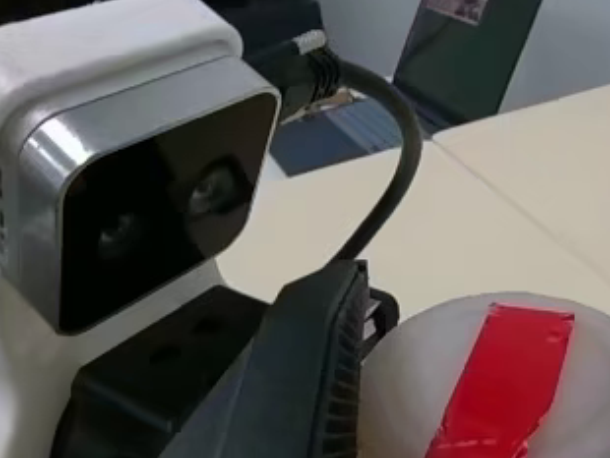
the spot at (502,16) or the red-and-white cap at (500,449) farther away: The spot at (502,16).
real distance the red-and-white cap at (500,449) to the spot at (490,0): 98.5 centimetres.
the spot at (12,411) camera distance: 16.3 centimetres.
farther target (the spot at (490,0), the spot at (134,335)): The spot at (490,0).
